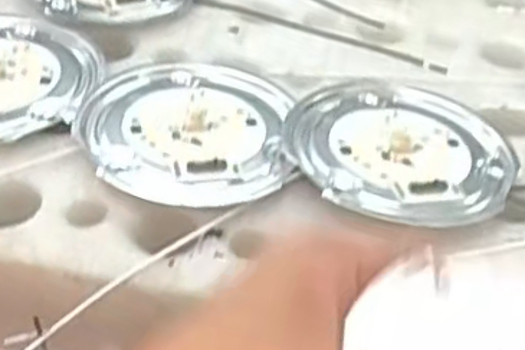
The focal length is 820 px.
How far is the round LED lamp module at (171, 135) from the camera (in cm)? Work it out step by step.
Endpoints: (72, 127), (282, 127)
Actual size: about 9.8 cm
Size in pixels = 282 - 72 = 210 px
Distance from the camera = focal length * actual size / size in pixels = 820 * 9.8 / 210 = 38.3 cm
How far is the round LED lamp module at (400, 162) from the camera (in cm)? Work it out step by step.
Endpoints: (283, 124), (515, 182)
Actual size: about 11.0 cm
Size in pixels = sqrt((515 - 283)^2 + (182 - 124)^2) = 239 px
Distance from the camera = focal length * actual size / size in pixels = 820 * 11.0 / 239 = 37.7 cm
